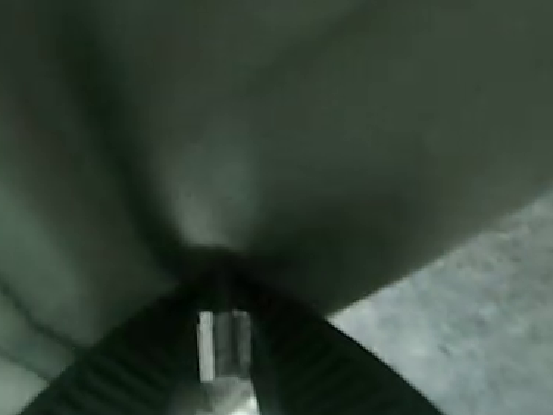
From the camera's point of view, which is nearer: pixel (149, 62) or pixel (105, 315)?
Pixel (149, 62).
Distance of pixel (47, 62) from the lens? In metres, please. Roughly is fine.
0.09 m.
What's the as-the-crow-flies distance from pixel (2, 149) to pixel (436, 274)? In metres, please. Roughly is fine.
0.08 m.
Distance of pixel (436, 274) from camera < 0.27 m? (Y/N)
Y.
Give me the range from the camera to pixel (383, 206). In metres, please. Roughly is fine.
0.12 m.
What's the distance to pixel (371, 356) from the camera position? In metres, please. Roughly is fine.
0.11 m.
